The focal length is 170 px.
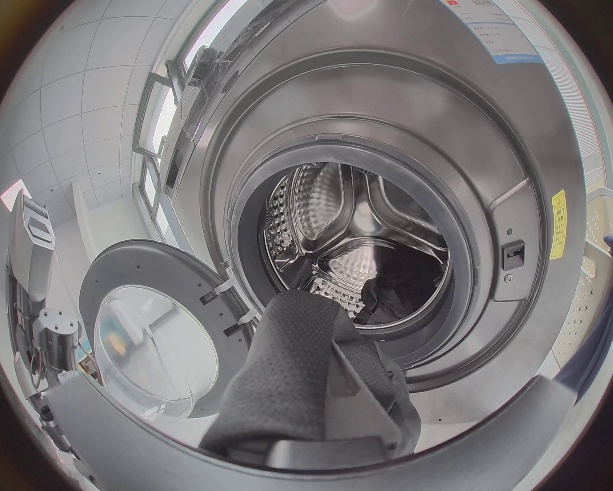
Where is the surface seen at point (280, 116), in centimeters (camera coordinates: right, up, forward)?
(-2.5, 12.0, 13.0)

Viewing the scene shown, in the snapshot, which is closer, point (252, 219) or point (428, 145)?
point (428, 145)

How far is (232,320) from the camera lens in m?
0.28

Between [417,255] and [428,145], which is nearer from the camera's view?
[428,145]

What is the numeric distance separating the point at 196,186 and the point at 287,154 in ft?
0.61

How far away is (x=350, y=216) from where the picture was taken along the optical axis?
0.42m

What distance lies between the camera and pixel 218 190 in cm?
21.7

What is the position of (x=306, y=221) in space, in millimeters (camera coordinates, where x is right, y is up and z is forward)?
(-2, 76, 530)

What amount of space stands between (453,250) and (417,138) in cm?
8.7

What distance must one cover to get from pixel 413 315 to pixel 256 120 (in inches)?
13.23

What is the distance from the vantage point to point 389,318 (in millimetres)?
294

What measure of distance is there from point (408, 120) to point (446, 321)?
180mm

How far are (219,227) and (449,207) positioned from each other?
29.5 cm

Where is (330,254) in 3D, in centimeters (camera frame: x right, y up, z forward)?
(7.5, -3.0, 52.8)

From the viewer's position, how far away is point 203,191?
229 mm

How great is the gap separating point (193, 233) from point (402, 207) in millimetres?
476

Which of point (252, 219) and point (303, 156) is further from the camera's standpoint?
point (252, 219)

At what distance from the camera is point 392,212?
0.37 m

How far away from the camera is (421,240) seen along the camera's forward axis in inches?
14.48

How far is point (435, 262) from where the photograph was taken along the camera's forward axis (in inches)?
14.47

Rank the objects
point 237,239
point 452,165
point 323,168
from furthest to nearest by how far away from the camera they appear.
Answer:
point 323,168, point 237,239, point 452,165

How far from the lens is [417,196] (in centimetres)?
10.2

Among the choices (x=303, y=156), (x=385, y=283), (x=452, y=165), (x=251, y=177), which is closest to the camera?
(x=452, y=165)
